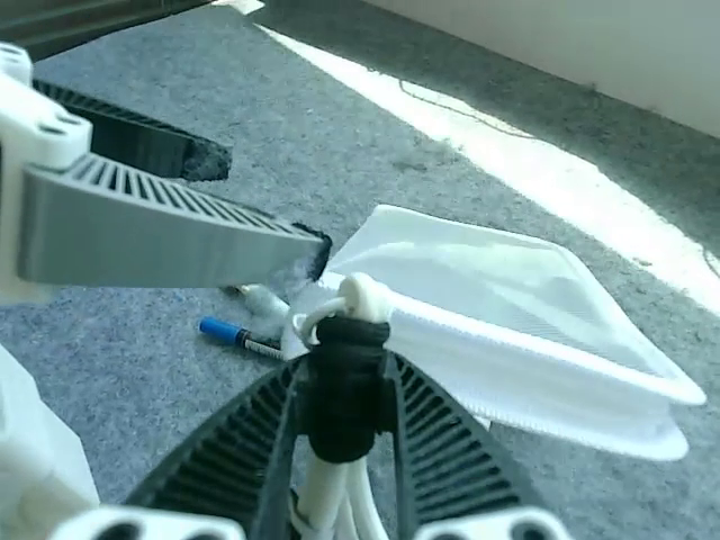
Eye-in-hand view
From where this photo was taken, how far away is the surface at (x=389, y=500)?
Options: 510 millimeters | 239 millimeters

239 millimeters

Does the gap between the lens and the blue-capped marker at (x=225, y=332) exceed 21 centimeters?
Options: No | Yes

Yes

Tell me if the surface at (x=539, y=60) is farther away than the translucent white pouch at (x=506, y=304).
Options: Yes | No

Yes

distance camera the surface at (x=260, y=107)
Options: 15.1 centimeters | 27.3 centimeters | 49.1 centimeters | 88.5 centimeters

49.1 centimeters

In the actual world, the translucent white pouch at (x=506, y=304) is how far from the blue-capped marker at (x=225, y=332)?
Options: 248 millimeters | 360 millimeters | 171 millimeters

171 millimeters

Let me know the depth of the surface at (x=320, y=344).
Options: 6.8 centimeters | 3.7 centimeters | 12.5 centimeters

12.5 centimeters

